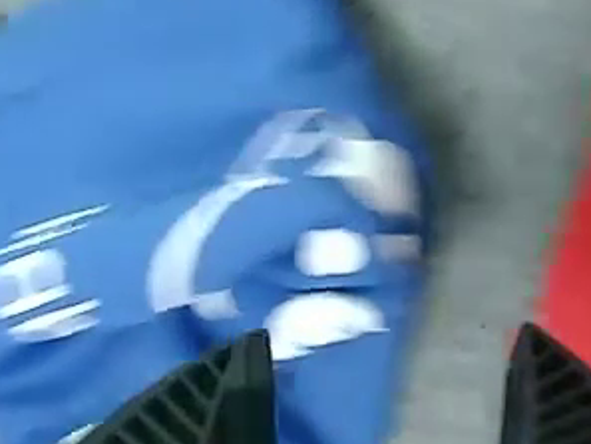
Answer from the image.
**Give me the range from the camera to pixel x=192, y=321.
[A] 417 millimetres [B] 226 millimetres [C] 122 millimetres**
B

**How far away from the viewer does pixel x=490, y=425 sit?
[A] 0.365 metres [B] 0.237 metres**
B

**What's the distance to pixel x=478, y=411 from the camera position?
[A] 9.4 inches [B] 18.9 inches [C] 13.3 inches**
A

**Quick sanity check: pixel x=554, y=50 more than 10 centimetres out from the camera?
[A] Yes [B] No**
A

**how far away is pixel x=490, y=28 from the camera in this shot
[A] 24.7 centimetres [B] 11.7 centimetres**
A

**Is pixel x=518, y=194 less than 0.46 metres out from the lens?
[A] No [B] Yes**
B

